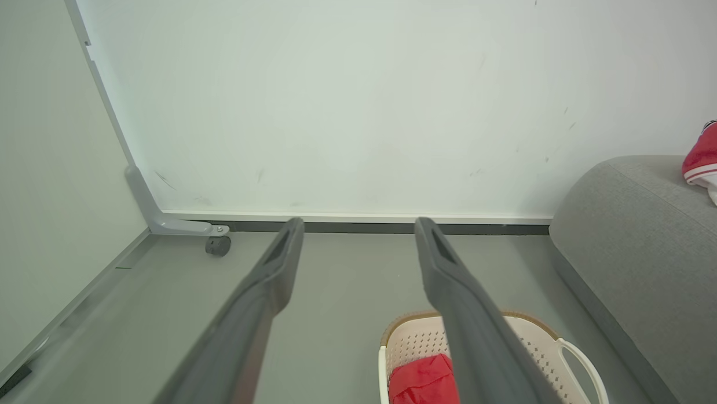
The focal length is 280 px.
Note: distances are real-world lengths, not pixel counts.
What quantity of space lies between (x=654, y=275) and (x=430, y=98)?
530 mm

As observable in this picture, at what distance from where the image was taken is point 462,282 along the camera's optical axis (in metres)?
0.080

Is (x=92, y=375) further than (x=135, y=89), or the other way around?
(x=135, y=89)

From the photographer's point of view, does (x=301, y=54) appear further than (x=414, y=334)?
Yes

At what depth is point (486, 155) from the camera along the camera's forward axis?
0.714 metres

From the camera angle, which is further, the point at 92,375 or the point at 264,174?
the point at 264,174

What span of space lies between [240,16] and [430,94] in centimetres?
42.4

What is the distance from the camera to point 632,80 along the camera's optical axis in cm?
62.4

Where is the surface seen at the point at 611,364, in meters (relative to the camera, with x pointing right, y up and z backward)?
(0.515, -0.328, -0.518)

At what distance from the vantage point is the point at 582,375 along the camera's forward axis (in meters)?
0.502

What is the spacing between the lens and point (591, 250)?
55.8 cm

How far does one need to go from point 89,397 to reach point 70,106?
53.1 cm

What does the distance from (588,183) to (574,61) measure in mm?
271

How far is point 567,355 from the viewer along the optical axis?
0.528 meters

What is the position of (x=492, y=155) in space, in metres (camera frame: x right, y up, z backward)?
(0.345, 0.119, -0.716)

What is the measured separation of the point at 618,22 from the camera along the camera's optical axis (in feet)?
1.849

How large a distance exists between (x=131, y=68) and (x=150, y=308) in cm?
52.6

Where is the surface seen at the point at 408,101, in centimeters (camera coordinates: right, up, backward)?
(11.4, 22.9, -64.5)

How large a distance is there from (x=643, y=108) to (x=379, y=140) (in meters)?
0.652

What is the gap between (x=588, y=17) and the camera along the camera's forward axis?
56.1cm

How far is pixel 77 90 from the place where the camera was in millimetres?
512
